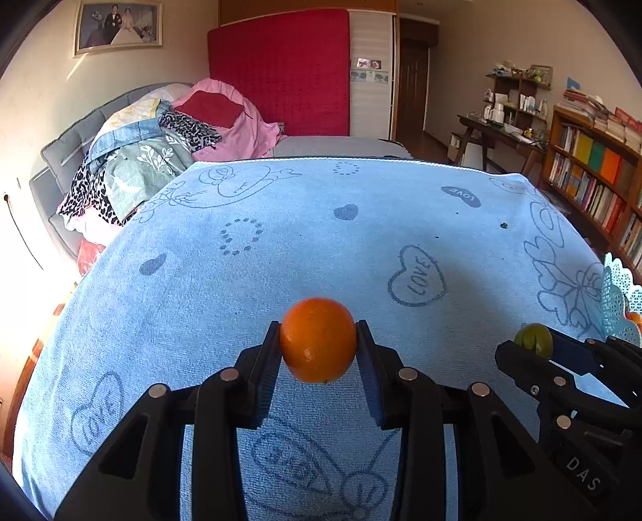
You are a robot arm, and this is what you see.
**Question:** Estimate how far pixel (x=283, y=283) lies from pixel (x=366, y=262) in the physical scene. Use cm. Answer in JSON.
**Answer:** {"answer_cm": 8.1}

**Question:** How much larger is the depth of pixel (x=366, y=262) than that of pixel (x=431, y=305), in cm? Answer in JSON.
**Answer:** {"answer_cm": 4.0}

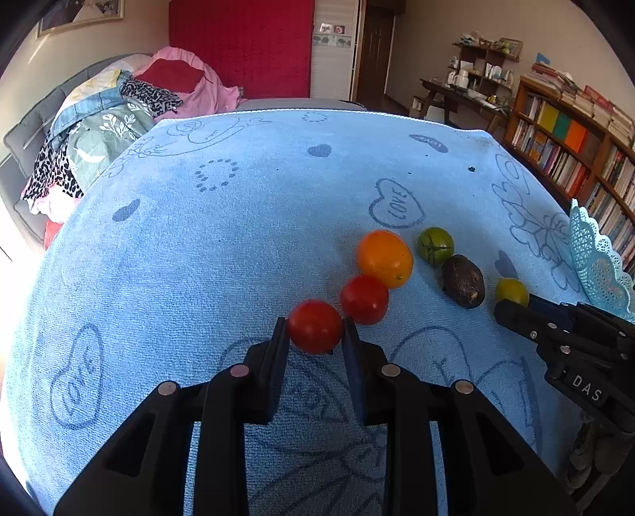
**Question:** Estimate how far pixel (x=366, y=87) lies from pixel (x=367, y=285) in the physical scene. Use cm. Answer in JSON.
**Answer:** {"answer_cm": 550.7}

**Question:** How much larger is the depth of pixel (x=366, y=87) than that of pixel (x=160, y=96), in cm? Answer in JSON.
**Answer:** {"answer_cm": 331.1}

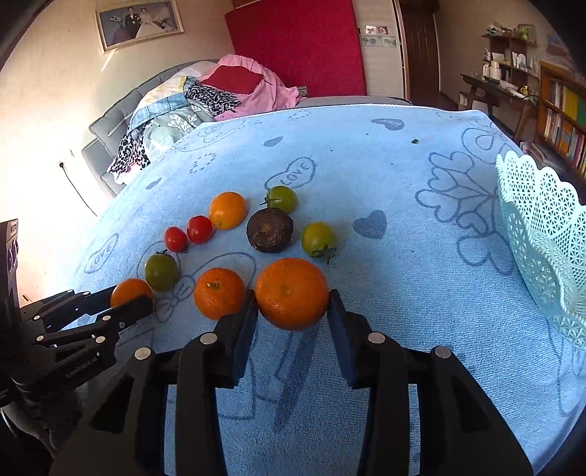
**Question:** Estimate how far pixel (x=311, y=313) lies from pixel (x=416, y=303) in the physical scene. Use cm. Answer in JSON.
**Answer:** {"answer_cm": 8.3}

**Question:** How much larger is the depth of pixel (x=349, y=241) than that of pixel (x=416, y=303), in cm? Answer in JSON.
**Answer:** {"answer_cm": 5.0}

